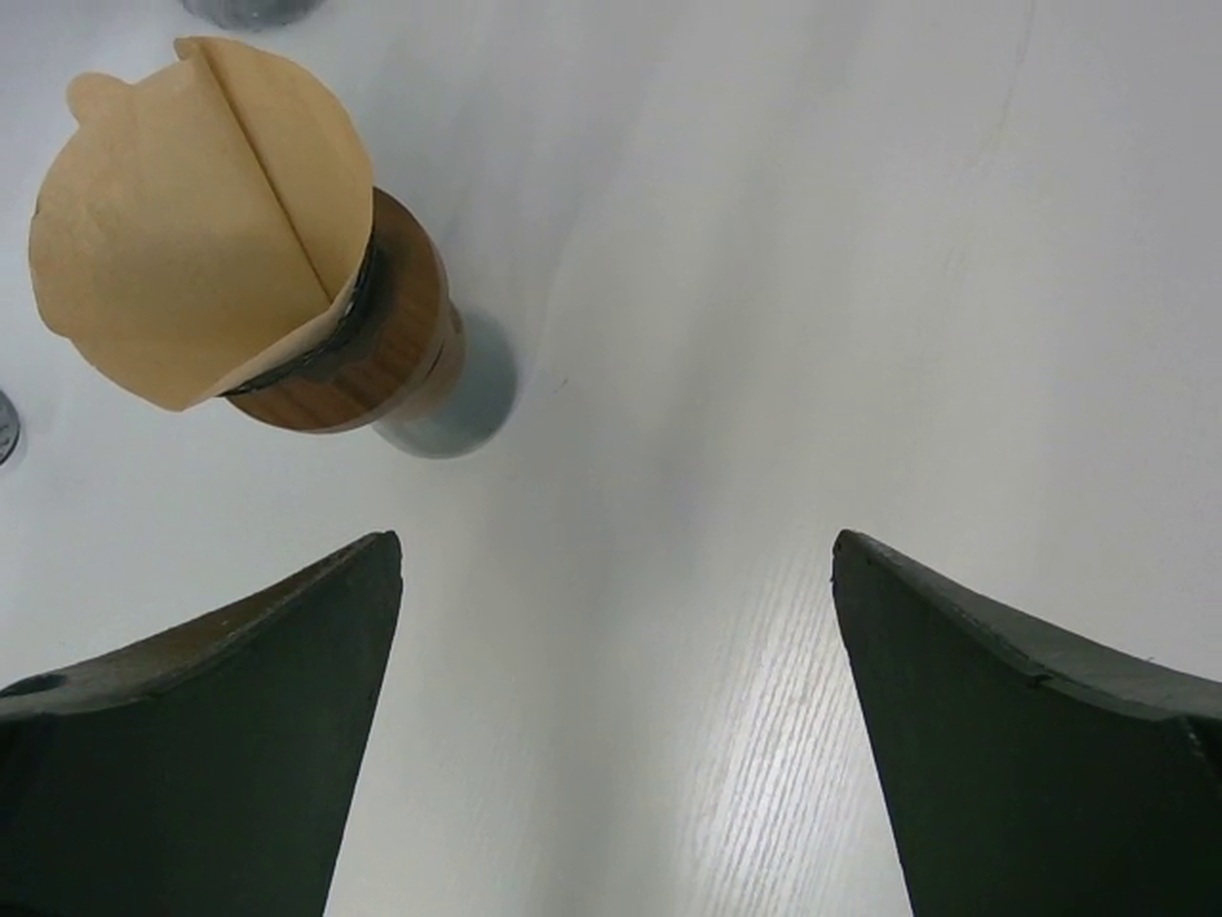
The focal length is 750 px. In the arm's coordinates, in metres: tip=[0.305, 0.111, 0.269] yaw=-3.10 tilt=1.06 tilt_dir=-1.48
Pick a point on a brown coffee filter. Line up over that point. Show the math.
Brown coffee filter: at (201, 224)
Going straight down, the gripper lands at: (670, 575)
Gap right in the image ~ -0.143 m
Gap up in the image ~ 0.112 m
Image right, in the arm's axes = (cos(yaw), sin(yaw)) = (cos(-3.10), sin(-3.10)) = (-0.999, -0.042)
Image up, in the arm's axes = (-sin(yaw), cos(yaw)) = (0.042, -0.999)
Move = gap right * image right + gap up * image up = -0.143 * (-0.999, -0.042) + 0.112 * (0.042, -0.999) = (0.148, -0.106) m
New position = tip + move = (0.305, 0.111) + (0.148, -0.106) = (0.453, 0.005) m
Length of the move = sqrt(0.148**2 + (-0.106)**2) = 0.182 m
Lined up before the move (within 0.02 m)? 0.182 >= 0.02, so no
